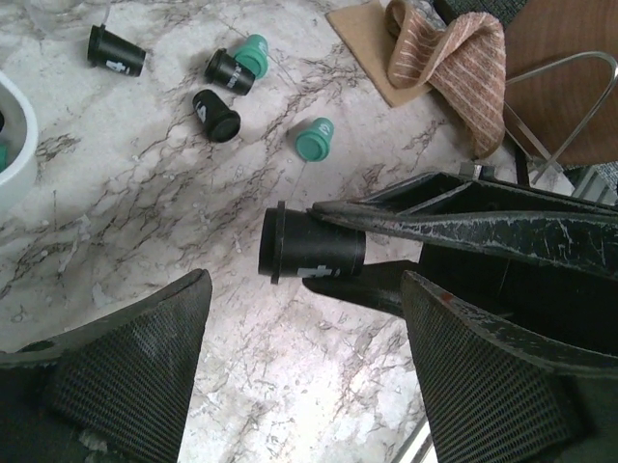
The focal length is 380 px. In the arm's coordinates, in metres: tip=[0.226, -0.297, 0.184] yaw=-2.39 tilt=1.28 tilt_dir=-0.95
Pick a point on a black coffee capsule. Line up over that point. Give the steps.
Black coffee capsule: at (219, 121)
Going straight down, the gripper lands at: (285, 283)
Gap right in the picture ≈ -0.014 m
Gap up in the picture ≈ 0.177 m
Picture right, in the arm's axes = (cos(yaw), sin(yaw)) = (cos(-2.39), sin(-2.39)) = (-0.731, -0.683)
Picture up, in the arm's axes = (-sin(yaw), cos(yaw)) = (0.683, -0.731)
Move = gap right * picture right + gap up * picture up = -0.014 * (-0.731, -0.683) + 0.177 * (0.683, -0.731) = (0.131, -0.120) m
Target = tip + move = (0.226, -0.297) + (0.131, -0.120) = (0.357, -0.417) m
Distance to move = sqrt(0.131^2 + (-0.120)^2) = 0.178 m
Lined up before the move (within 0.02 m)? 0.178 >= 0.02, so no
